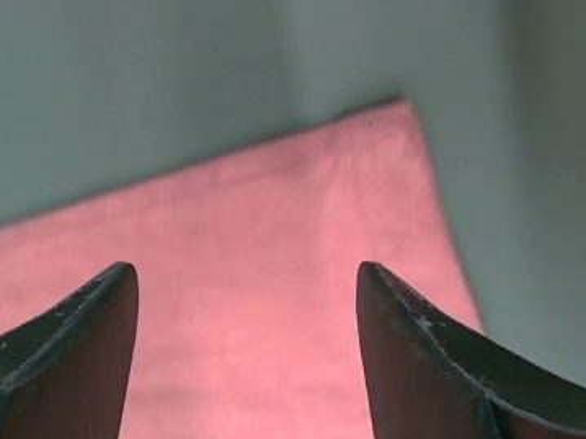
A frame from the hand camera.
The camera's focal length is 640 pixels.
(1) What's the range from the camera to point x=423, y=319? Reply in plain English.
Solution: The distance between the lens and point x=423, y=319 is 4.3 inches.
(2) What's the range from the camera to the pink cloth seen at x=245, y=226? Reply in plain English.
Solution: The distance between the lens and the pink cloth seen at x=245, y=226 is 8.3 inches.
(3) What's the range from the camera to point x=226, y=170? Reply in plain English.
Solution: The distance between the lens and point x=226, y=170 is 8.2 inches.
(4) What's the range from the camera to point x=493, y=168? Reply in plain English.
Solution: The distance between the lens and point x=493, y=168 is 8.3 inches.
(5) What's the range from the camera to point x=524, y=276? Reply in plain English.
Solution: The distance between the lens and point x=524, y=276 is 8.6 inches.
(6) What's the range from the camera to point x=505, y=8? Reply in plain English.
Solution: The distance between the lens and point x=505, y=8 is 7.8 inches.
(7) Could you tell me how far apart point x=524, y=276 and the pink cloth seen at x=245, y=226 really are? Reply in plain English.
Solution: A straight line from point x=524, y=276 to the pink cloth seen at x=245, y=226 would be 3.8 inches long.
